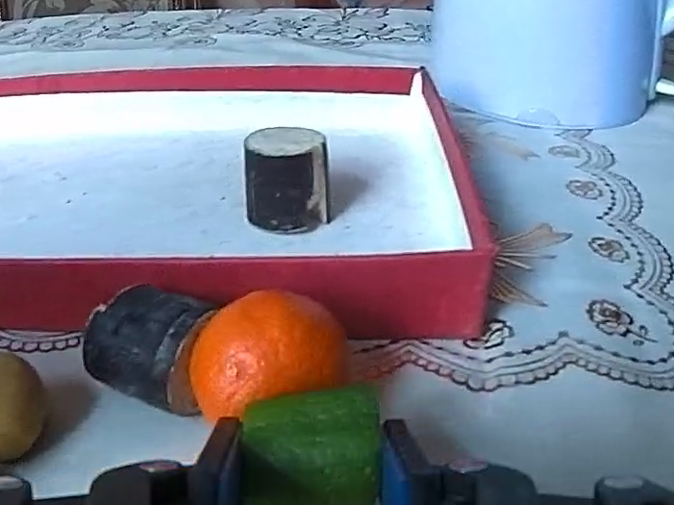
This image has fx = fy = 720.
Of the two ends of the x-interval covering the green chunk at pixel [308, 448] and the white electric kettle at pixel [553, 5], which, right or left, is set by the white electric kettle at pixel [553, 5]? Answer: Right
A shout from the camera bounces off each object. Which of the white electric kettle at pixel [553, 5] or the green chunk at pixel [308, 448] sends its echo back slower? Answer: The white electric kettle
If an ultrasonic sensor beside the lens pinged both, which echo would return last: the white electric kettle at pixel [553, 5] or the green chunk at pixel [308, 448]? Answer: The white electric kettle
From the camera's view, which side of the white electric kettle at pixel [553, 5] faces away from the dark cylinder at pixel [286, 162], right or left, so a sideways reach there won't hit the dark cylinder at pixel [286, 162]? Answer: Right
